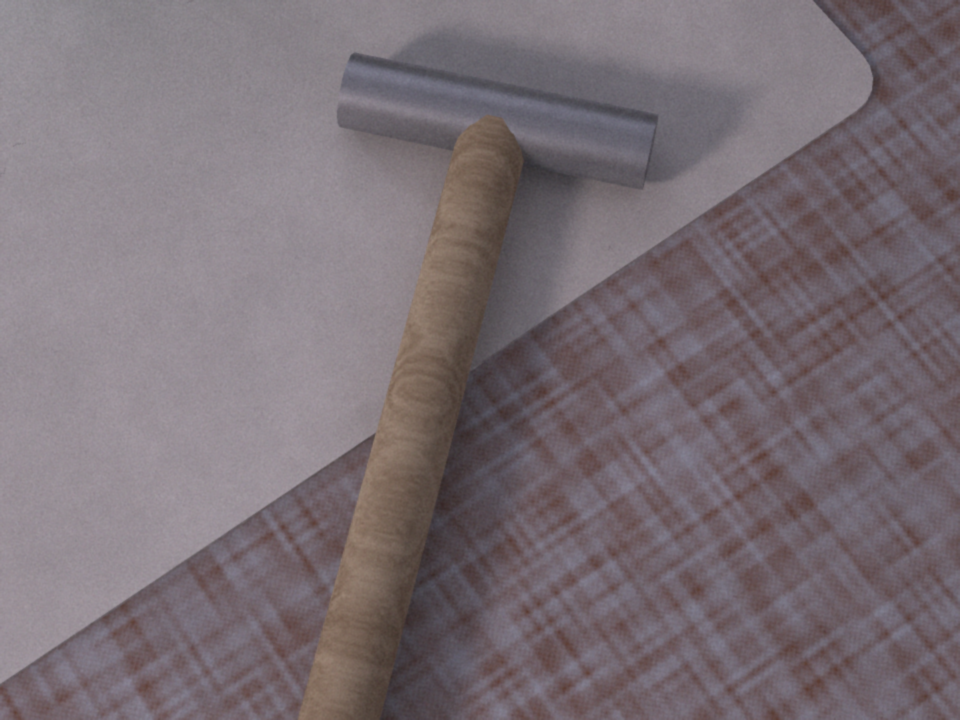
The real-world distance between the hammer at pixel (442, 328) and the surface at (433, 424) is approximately 1.3 inches.
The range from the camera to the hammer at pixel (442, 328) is 25.8 inches.
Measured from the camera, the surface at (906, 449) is 26.2 inches away.
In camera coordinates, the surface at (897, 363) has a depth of 26.7 inches.
